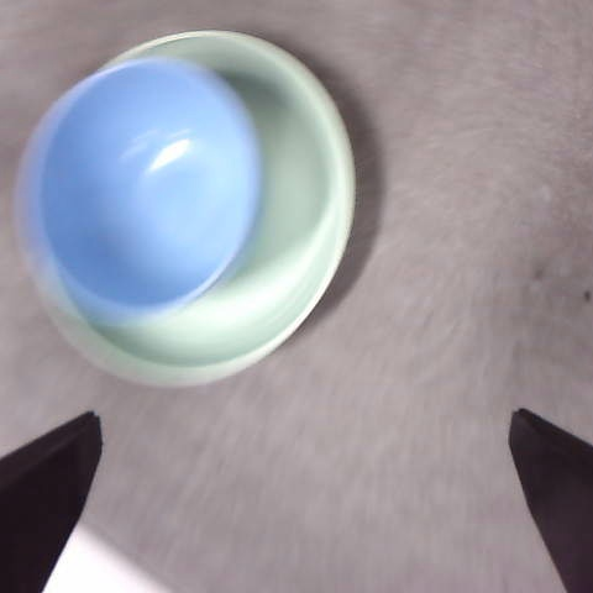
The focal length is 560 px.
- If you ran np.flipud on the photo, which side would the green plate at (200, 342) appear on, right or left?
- left
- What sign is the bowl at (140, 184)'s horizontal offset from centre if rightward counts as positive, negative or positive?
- negative
